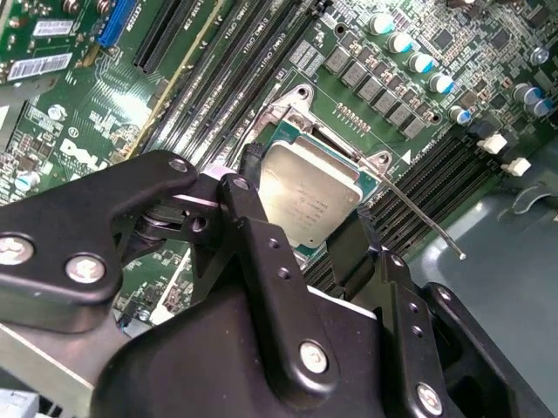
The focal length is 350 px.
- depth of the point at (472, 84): 16.8 cm
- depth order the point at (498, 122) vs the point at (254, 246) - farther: The point at (498, 122)
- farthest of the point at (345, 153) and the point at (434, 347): The point at (345, 153)
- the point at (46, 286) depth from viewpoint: 5.5 cm
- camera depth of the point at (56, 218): 6.7 cm
